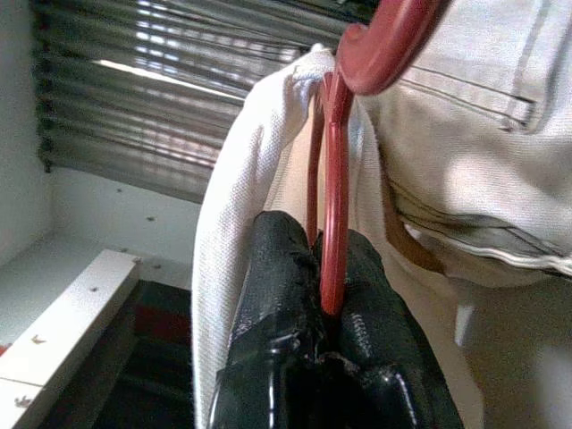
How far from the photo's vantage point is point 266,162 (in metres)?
0.108

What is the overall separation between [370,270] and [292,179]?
0.193 ft

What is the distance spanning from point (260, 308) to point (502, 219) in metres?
0.111

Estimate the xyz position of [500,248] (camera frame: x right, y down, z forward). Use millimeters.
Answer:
(84, 15, 142)

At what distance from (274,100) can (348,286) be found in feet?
0.222

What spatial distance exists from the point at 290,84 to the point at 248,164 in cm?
3.4

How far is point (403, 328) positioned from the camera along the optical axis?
0.198ft

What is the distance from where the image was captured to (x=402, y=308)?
2.53 inches

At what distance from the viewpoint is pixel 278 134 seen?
110mm

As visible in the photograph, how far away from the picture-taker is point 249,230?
0.314 feet

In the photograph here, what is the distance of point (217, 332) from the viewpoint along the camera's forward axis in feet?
0.281

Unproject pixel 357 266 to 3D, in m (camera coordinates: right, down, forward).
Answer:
(0.014, 0.011, 0.070)

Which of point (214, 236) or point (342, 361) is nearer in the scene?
point (342, 361)

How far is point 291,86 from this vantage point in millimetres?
116

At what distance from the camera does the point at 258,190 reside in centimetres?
10.5
